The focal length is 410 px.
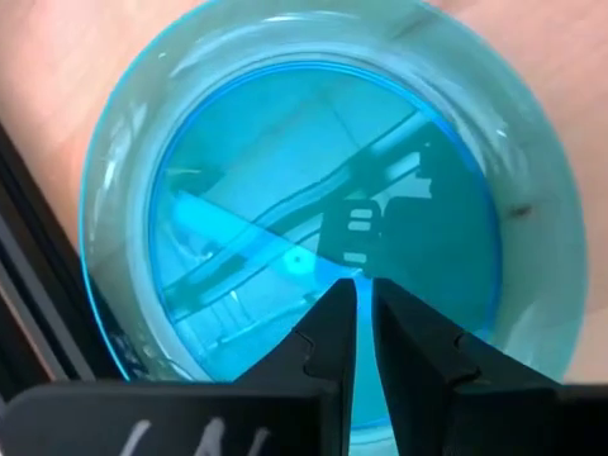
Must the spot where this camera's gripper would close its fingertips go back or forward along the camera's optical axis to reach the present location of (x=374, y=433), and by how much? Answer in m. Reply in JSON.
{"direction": "forward", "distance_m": 0.021}

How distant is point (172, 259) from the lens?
155 millimetres

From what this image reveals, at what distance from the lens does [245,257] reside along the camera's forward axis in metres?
0.145

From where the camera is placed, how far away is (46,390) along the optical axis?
3.5 cm

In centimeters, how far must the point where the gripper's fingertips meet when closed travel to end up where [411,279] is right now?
2.3

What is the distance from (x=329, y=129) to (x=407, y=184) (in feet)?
0.096

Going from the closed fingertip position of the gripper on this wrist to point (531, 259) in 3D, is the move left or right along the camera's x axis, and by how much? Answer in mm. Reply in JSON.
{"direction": "right", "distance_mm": 49}

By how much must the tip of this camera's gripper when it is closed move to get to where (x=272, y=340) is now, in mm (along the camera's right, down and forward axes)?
(-26, 19, 36)

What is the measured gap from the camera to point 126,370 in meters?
0.166

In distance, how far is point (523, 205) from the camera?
11.1 cm

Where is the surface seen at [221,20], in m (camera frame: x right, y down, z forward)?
(-0.026, -0.064, 0.129)

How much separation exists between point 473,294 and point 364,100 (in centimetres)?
6.6

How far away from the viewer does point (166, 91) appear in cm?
14.1

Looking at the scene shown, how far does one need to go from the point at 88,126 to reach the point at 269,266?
92mm

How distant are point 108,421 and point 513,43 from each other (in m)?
0.121

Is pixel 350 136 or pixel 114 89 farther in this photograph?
pixel 114 89

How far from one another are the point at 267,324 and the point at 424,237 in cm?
6.2

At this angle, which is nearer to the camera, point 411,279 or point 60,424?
point 60,424

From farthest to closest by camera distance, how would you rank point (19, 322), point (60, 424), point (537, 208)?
point (19, 322)
point (537, 208)
point (60, 424)

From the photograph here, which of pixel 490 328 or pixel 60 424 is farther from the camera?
pixel 490 328

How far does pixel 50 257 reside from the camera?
170 millimetres

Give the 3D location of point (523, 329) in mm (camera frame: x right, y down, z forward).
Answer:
(64, 30, 115)

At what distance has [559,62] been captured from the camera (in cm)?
10.3

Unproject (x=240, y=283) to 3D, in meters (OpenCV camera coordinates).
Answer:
(-0.022, 0.020, 0.147)

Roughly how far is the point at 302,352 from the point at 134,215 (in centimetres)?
11.3

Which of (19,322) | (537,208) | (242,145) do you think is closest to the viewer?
(537,208)

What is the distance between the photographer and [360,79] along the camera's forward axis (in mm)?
122
